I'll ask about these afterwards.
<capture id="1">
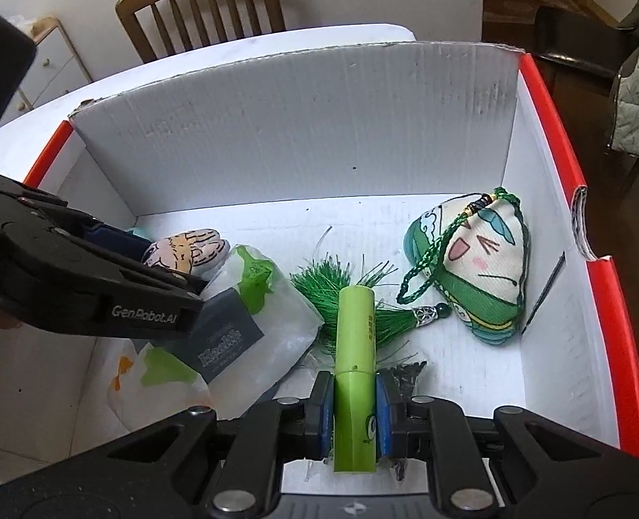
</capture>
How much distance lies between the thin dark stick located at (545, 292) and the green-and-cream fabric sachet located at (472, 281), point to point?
roughly 34 mm
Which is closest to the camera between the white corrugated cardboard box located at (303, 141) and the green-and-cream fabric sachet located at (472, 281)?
the green-and-cream fabric sachet
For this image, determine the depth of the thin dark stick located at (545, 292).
roughly 153 mm
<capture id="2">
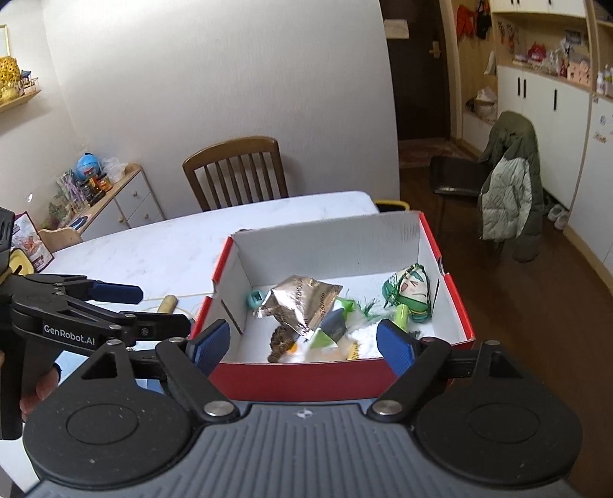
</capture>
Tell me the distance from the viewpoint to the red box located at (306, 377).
roughly 254 mm
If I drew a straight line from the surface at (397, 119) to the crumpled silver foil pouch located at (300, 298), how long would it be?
roughly 2797 mm
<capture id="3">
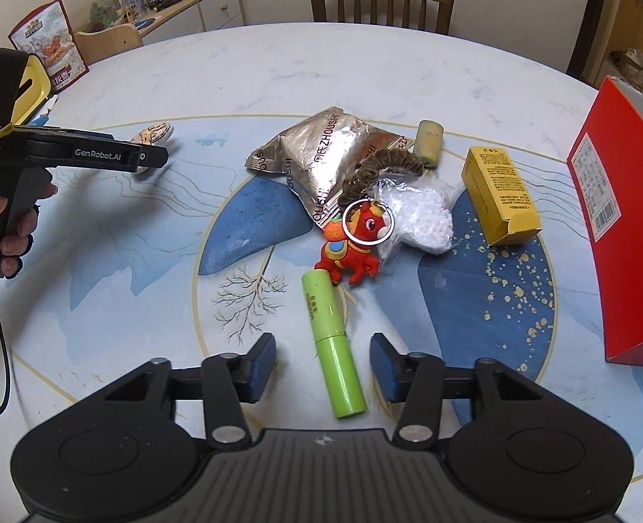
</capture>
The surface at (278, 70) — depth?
roughly 339 mm
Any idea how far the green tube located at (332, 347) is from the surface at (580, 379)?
roughly 164 mm
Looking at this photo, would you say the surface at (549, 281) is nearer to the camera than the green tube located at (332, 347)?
no
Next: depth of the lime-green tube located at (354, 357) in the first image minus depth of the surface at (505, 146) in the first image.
roughly -70 mm
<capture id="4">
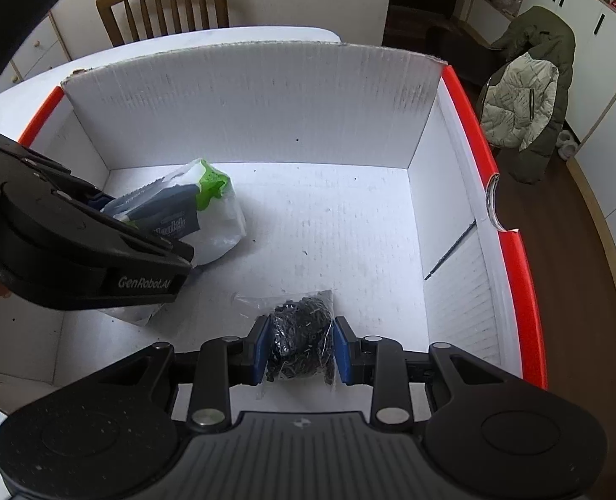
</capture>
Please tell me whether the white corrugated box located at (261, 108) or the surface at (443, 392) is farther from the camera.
the white corrugated box located at (261, 108)
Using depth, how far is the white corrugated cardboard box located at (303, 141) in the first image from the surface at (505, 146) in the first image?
roughly 118 mm
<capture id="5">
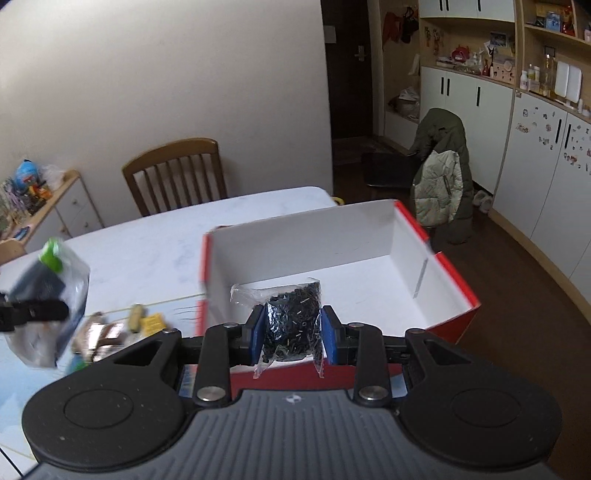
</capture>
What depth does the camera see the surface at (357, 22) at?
roughly 2105 mm
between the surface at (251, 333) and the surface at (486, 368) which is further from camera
the surface at (251, 333)
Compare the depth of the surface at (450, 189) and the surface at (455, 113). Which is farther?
the surface at (455, 113)
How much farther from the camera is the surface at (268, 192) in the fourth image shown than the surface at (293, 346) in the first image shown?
48 mm
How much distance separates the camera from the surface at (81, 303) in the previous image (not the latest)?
roughly 70 mm
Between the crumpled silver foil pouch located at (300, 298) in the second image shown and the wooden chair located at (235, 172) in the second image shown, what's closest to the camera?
the crumpled silver foil pouch
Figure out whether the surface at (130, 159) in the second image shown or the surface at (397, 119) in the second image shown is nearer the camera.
the surface at (130, 159) in the second image shown
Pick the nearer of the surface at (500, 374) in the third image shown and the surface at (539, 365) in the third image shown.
the surface at (500, 374) in the third image shown
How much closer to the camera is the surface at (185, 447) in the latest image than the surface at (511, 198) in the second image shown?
927 mm
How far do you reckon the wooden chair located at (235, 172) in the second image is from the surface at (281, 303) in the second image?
roughly 1047 mm
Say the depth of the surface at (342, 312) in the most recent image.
roughly 371 mm
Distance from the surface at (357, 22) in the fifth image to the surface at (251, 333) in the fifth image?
roughly 3164 mm
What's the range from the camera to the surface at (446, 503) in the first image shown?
roughly 52 mm
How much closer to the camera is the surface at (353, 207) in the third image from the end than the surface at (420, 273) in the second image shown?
165 mm
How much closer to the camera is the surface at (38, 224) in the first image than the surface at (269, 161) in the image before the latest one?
118 mm
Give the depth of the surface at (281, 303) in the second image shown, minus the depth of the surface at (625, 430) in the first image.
275 mm
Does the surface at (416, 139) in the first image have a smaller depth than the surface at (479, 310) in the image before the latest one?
no
